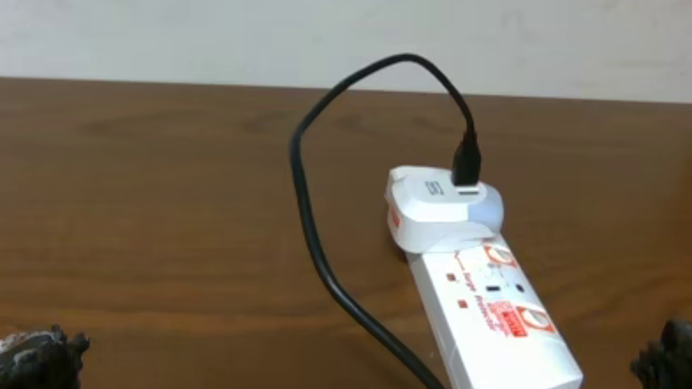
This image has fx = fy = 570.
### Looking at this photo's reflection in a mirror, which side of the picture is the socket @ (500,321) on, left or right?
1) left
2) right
1) left

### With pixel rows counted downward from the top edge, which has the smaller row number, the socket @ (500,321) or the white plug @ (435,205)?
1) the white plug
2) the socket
1) the white plug

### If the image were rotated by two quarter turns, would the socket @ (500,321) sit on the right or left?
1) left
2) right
1) left

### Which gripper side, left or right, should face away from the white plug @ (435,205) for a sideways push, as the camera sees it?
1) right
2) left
2) left

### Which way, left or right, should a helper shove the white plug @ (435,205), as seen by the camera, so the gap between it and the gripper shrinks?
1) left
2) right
1) left

